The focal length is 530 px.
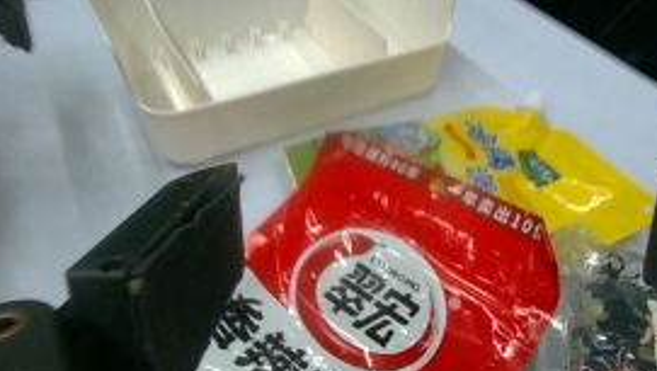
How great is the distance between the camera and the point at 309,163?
1.082 ft

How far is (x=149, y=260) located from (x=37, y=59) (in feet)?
1.47

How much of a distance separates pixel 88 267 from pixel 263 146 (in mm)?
304

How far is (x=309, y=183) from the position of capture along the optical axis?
0.30 metres

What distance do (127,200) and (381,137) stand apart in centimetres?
16.1

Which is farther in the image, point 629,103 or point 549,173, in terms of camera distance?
point 629,103

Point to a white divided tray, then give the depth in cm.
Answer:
[270,40], 45.9 cm

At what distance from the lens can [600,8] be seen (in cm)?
135.1

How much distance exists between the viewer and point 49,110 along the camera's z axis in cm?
40.0

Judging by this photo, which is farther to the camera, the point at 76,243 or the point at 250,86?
the point at 250,86

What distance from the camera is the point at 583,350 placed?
0.21 meters

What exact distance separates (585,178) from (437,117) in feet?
0.35

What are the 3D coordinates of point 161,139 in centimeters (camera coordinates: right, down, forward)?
(-9.9, -2.8, 33.1)

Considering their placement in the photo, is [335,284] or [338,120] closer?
[335,284]

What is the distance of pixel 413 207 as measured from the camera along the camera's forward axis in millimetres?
267

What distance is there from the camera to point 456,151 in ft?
1.08

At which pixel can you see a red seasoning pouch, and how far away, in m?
(401, 294), 0.251 m

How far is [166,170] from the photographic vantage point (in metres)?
0.35

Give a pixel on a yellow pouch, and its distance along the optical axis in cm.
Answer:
(522, 158), 34.0 cm

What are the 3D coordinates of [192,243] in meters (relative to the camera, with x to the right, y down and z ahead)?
(-0.019, 0.008, 0.078)
